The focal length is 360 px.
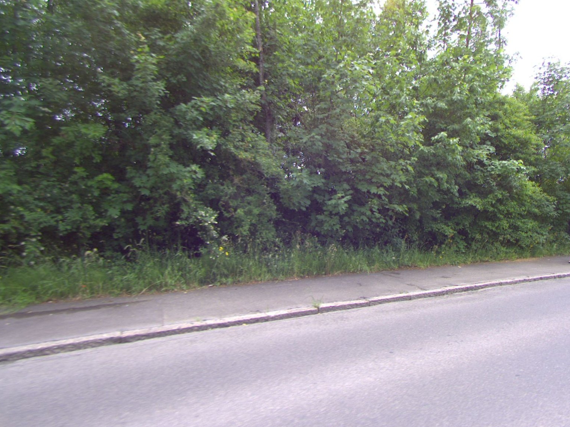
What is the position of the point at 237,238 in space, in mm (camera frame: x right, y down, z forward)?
(-977, 499, 7741)

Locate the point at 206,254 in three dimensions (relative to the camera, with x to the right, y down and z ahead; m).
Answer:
(-1.48, 0.75, 7.05)

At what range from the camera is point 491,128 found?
1096 cm

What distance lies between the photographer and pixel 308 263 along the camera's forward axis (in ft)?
25.8

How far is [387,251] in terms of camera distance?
882cm

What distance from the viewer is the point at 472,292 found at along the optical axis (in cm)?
685

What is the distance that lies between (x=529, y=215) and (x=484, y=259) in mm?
3812

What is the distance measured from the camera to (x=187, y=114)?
608 cm

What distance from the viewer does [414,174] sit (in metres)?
9.00

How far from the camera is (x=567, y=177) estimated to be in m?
13.0

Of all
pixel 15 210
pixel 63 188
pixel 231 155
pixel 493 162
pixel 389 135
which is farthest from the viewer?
pixel 493 162

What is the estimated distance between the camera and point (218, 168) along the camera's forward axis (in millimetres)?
7565

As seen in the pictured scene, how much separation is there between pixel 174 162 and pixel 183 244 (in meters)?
2.47

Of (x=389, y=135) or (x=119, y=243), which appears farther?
(x=389, y=135)

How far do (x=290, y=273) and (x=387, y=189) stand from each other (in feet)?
11.3

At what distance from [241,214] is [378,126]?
153 inches

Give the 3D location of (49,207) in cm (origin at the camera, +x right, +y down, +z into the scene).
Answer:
(-381, -9, 618)

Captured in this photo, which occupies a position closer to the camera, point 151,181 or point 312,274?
point 151,181

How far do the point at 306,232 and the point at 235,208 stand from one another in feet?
5.74

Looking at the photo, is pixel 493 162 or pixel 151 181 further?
pixel 493 162

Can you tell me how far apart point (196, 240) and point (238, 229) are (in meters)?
1.52

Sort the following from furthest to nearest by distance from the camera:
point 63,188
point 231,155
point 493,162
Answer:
point 493,162 → point 231,155 → point 63,188

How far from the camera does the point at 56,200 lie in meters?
6.20
